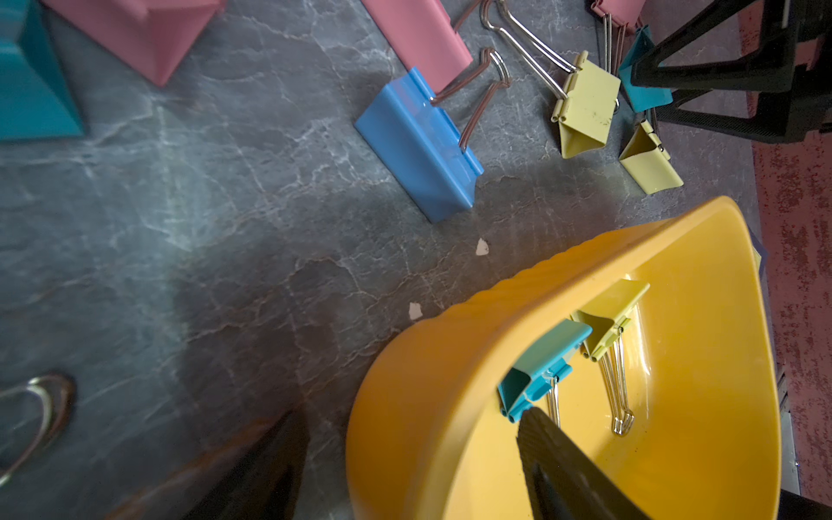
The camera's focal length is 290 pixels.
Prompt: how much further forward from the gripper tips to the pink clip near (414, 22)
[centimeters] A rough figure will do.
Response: About 8cm, forward only.

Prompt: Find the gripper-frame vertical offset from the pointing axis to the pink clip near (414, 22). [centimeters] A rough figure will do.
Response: Move 11cm up.

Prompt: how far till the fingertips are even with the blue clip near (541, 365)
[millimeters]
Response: 32mm more.

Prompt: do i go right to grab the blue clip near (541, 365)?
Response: Yep

